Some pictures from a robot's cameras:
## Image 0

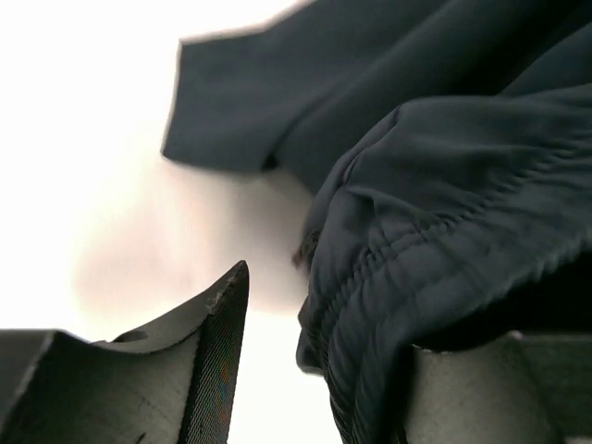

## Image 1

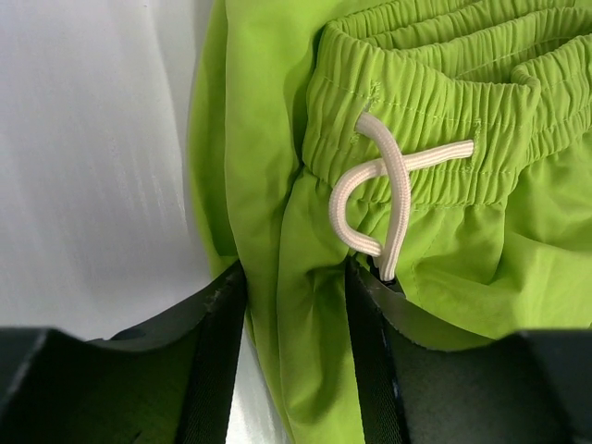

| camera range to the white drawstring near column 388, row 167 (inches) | 4.3 |
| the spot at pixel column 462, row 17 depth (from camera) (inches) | 5.1 |
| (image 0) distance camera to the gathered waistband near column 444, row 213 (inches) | 3.8 |
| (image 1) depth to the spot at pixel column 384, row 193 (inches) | 4.7 |
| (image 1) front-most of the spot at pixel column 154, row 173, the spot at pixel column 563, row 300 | spot at pixel column 154, row 173 |
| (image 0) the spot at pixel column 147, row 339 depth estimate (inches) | 2.9 |
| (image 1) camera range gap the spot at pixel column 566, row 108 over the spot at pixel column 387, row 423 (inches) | 2.2 |
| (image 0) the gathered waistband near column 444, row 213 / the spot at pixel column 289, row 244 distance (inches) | 8.7 |
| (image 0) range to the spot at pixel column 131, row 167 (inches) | 11.0 |
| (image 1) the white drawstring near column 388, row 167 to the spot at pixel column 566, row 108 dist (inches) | 3.3 |
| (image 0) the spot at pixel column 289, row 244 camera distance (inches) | 12.3 |
